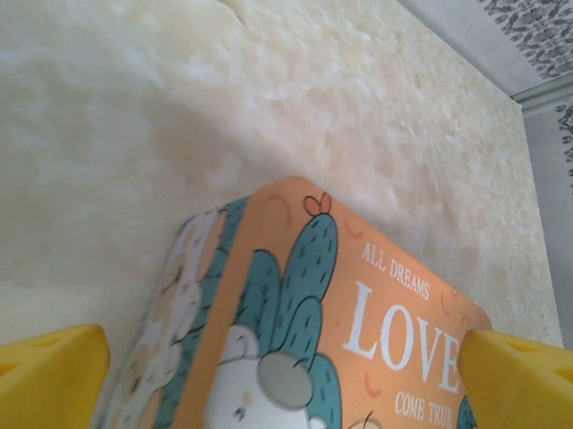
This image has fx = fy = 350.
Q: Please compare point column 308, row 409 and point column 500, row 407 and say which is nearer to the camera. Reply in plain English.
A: Looking at point column 308, row 409 and point column 500, row 407, what sits nearer the lens is point column 500, row 407.
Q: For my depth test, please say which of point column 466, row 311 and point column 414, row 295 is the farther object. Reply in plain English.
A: Comparing point column 414, row 295 and point column 466, row 311, the more distant object is point column 466, row 311.
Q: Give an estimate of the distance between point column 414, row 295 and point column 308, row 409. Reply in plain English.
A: The direct distance between point column 414, row 295 and point column 308, row 409 works out to 7.3cm.
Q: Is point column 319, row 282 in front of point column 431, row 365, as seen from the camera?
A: Yes.
